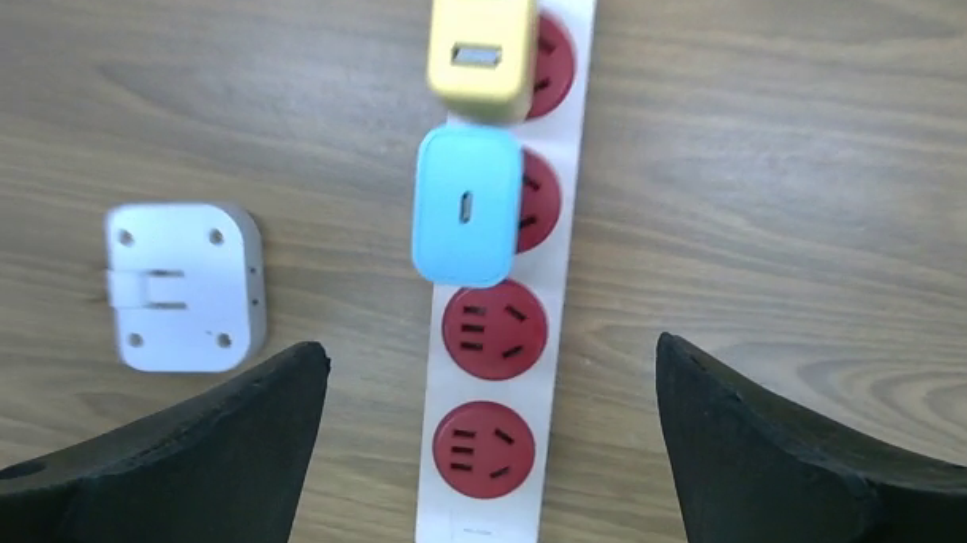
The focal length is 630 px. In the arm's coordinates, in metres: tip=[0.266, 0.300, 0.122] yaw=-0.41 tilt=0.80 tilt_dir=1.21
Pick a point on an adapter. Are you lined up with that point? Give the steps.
Adapter: pixel (184, 277)
Going straight down, the gripper lands at: (506, 314)
Error right in the picture ≈ -0.123 m
Error up in the picture ≈ 0.013 m
Picture right, in the arm's axes = (cos(yaw), sin(yaw)) = (cos(-0.41), sin(-0.41)) = (0.917, -0.399)
Picture up, in the arm's axes = (-sin(yaw), cos(yaw)) = (0.399, 0.917)
Move = error right · picture right + error up · picture up = -0.123 · (0.917, -0.399) + 0.013 · (0.399, 0.917) = (-0.108, 0.061) m
Goal = tip + move = (0.266, 0.300) + (-0.108, 0.061) = (0.158, 0.361) m
Distance to move = √((-0.108)² + 0.061²) = 0.124 m
Lined up (within 0.02 m)? 0.124 ≥ 0.02, so no
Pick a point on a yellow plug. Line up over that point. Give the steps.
Yellow plug: pixel (481, 53)
Going straight down, the gripper lands at: (506, 314)
Error right in the picture ≈ -0.003 m
Error up in the picture ≈ 0.074 m
Picture right, in the arm's axes = (cos(yaw), sin(yaw)) = (cos(-0.41), sin(-0.41)) = (0.917, -0.399)
Picture up, in the arm's axes = (-sin(yaw), cos(yaw)) = (0.399, 0.917)
Move = error right · picture right + error up · picture up = -0.003 · (0.917, -0.399) + 0.074 · (0.399, 0.917) = (0.027, 0.069) m
Goal = tip + move = (0.266, 0.300) + (0.027, 0.069) = (0.293, 0.369) m
Distance to move = √(0.027² + 0.069²) = 0.074 m
Lined up before the move (within 0.02 m)? 0.074 ≥ 0.02, so no
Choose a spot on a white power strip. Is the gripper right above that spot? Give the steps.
White power strip: pixel (467, 534)
Going straight down, the gripper lands at: (506, 314)
Error right in the picture ≈ -0.017 m
Error up in the picture ≈ -0.082 m
Picture right, in the arm's axes = (cos(yaw), sin(yaw)) = (cos(-0.41), sin(-0.41)) = (0.917, -0.399)
Picture up, in the arm's axes = (-sin(yaw), cos(yaw)) = (0.399, 0.917)
Move = error right · picture right + error up · picture up = -0.017 · (0.917, -0.399) + (-0.082) · (0.399, 0.917) = (-0.048, -0.068) m
Goal = tip + move = (0.266, 0.300) + (-0.048, -0.068) = (0.218, 0.232) m
Distance to move = √((-0.048)² + (-0.068)²) = 0.083 m
Lined up (within 0.02 m)? 0.083 ≥ 0.02, so no
